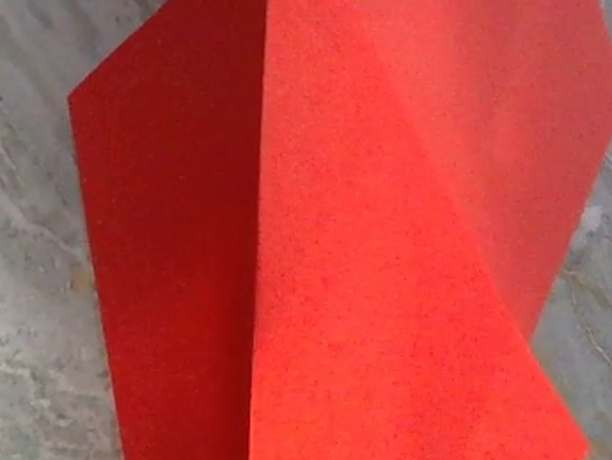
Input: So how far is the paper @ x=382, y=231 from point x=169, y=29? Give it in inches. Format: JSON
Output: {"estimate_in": 2}
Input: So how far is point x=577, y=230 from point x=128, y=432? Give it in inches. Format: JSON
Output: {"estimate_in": 4}
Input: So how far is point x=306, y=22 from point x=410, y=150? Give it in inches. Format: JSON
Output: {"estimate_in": 1}
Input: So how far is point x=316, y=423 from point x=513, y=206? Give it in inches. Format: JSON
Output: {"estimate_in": 3}
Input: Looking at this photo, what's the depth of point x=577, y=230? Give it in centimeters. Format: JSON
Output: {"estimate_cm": 16}
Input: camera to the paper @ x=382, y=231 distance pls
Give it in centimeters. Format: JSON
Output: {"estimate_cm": 11}
